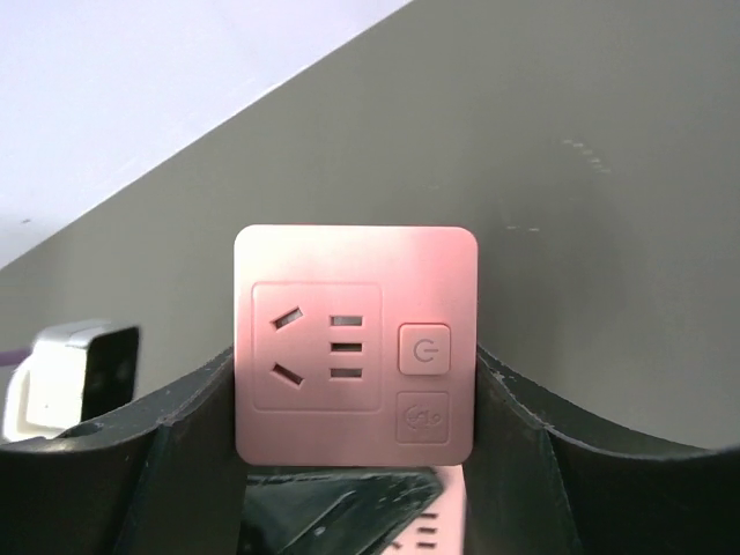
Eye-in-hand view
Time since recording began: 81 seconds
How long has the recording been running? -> 81 seconds
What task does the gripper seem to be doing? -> Handling a pink power socket block
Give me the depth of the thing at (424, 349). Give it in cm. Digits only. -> 10.7
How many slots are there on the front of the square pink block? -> There are five slots.
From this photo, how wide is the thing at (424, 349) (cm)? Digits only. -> 1.2
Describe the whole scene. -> A pink, square socket block with rounded corners sits between two dark gripper fingers, in front of a plain grey-brown surface. Part of another pink item with slots shows below it, partly hidden by something dark and shiny. A blurry white object with a black face is at the left, and a pale area fills the upper left corner.
